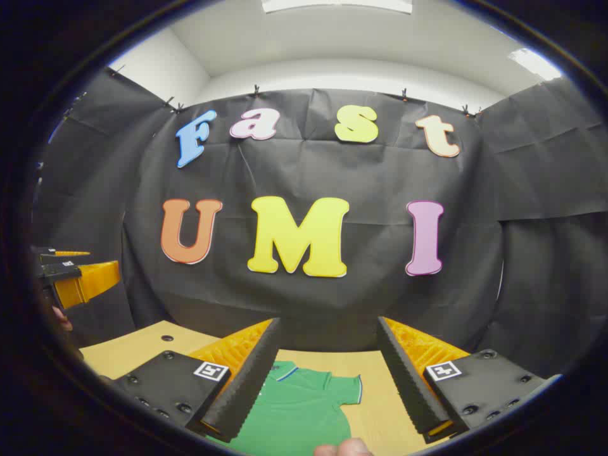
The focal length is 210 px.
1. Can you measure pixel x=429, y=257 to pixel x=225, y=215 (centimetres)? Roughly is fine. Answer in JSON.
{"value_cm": 80}
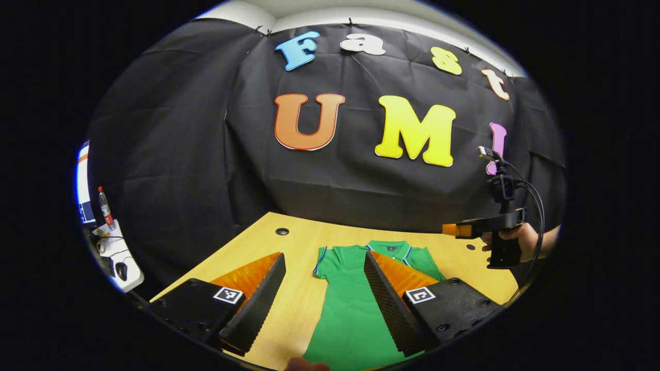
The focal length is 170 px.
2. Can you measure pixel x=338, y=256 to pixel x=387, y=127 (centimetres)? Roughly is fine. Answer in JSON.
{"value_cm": 55}
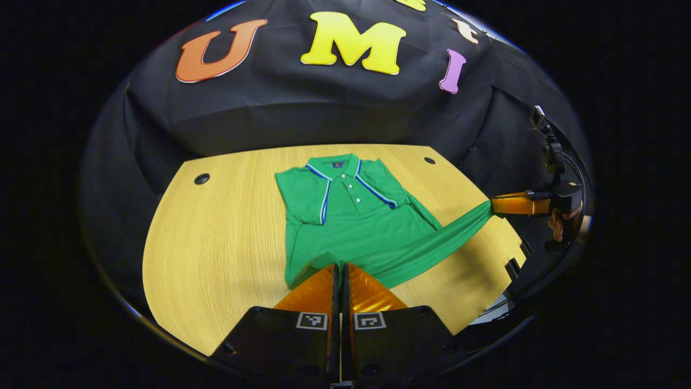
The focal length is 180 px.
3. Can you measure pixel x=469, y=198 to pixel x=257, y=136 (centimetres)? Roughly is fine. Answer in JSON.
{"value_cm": 76}
